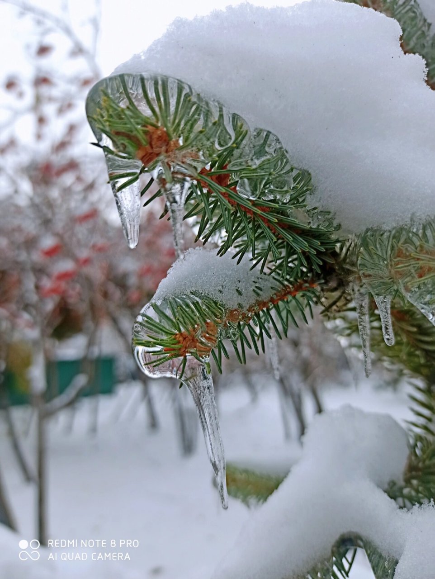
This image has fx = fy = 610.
1. Guess how far pixel (197,266) is from the lens. (in cm)
23.2cm
2. How far would I have to move to get from the snow cap on branch at pixel (215,279) to the ice-covered pine branch at pixel (215,310) in a straight line? (in cm)
1.6cm
3. Which object has the greater depth, pixel (151,135) or the ice-covered pine branch at pixel (215,310)?
The ice-covered pine branch at pixel (215,310)
4. What is the direct line distance between pixel (234,122) and pixel (197,266)? (in cm)
6.3cm
5. Please report the distance between the lens and the snow cap on branch at pixel (215,279). (in cm)
22.7cm
6. Pixel (234,122) vs pixel (181,277): is the first one farther from the camera? Reply YES or NO.
NO
7. What distance separates pixel (181,277) from pixel (151,135)? (in cm)
6.1cm
